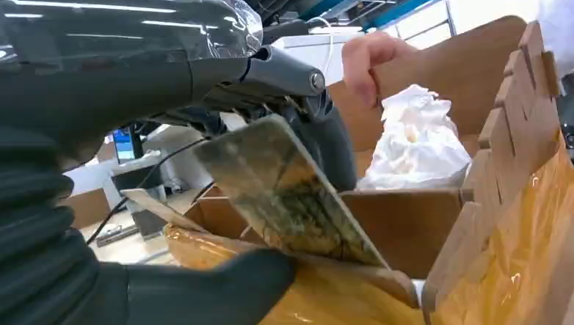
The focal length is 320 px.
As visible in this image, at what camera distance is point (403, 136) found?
0.133 metres

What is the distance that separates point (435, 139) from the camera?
0.127 m

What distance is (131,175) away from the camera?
1.583 feet

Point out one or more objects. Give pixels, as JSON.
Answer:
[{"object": "worn card", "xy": [285, 191]}]

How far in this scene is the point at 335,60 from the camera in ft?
1.545

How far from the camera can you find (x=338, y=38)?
475 millimetres
